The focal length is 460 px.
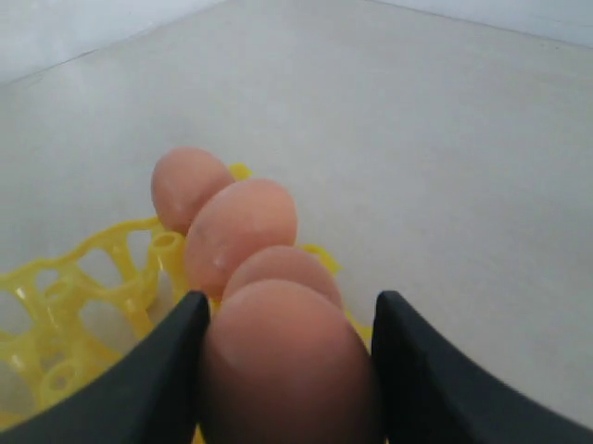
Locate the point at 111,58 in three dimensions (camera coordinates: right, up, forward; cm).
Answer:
(-25.7, 20.3, 64.7)

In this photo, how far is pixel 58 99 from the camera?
552 millimetres

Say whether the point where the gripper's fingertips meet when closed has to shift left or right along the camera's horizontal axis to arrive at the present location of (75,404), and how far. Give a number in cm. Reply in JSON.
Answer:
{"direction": "left", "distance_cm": 3.3}

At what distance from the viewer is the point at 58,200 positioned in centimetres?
35.6

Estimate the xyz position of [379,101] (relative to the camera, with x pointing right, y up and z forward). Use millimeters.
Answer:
(67, 81, 366)

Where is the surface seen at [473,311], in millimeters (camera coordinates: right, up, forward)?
(76, -46, 196)

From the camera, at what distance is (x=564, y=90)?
31.7 centimetres

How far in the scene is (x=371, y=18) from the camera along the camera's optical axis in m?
0.53

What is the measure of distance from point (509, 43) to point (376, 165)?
19.9 centimetres

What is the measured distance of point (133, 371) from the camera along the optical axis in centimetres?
8.1

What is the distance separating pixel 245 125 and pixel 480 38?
22.8 cm

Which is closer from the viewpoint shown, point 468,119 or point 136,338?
point 136,338

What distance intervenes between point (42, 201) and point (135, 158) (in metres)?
0.08

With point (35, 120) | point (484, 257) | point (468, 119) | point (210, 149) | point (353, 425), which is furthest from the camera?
point (35, 120)

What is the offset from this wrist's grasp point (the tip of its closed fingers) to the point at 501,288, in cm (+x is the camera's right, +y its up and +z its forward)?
(9.1, -0.6, 8.2)

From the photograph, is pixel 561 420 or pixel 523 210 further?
pixel 523 210

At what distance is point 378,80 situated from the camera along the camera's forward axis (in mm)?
395

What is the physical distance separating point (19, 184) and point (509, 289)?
0.39 metres

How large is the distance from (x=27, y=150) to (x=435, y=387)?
18.75 inches

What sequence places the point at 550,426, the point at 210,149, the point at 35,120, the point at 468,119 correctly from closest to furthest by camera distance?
1. the point at 550,426
2. the point at 468,119
3. the point at 210,149
4. the point at 35,120

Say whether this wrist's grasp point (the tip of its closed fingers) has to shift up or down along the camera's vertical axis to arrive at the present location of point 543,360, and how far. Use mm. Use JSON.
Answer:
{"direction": "down", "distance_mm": 27}

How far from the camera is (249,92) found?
0.44m

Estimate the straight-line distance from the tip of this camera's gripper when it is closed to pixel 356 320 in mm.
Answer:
90

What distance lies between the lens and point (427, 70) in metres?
0.39

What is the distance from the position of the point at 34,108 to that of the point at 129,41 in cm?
21.2

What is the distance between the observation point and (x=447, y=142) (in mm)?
300
